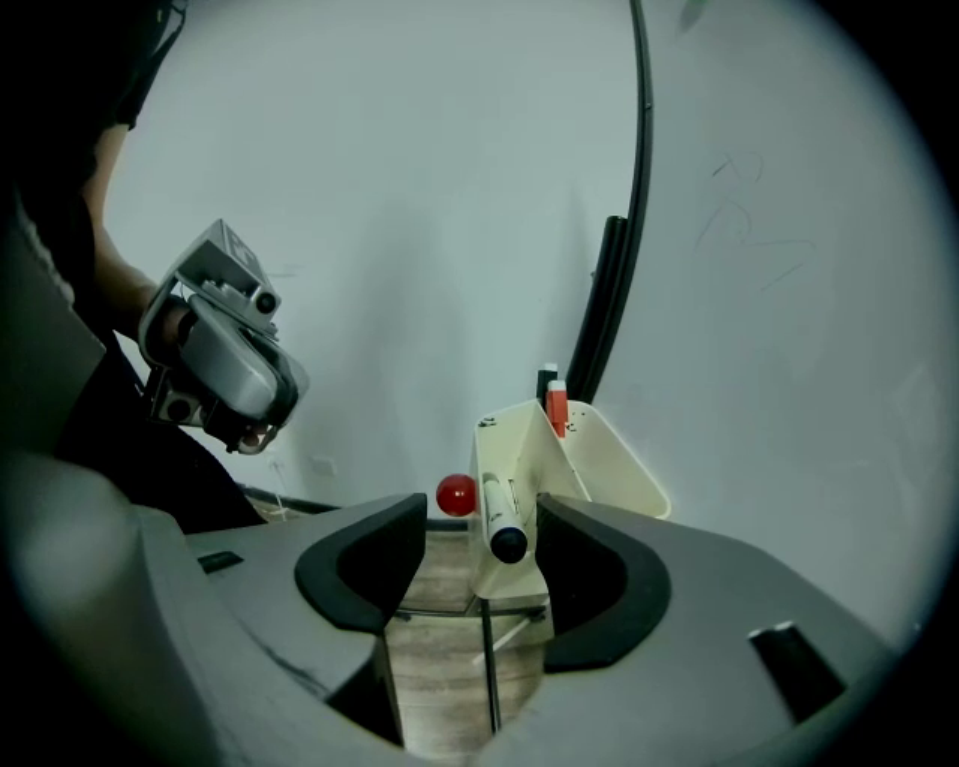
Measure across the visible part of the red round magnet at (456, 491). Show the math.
Real size ≈ 2.8 cm
Edge pixels: (456, 474), (456, 516)
Apparent size = 516 − 474 = 42 px
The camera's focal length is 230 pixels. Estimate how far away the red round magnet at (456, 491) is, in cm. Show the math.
Depth = focal length × real size / apparent size = 230 × 2.8 / 42 = 15.3 cm
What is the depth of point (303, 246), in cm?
45.8
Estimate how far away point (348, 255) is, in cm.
48.6
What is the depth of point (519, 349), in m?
0.624
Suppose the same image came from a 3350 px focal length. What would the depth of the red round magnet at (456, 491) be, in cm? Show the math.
Depth = focal length × real size / apparent size = 3350 × 2.8 / 42 = 223.3 cm
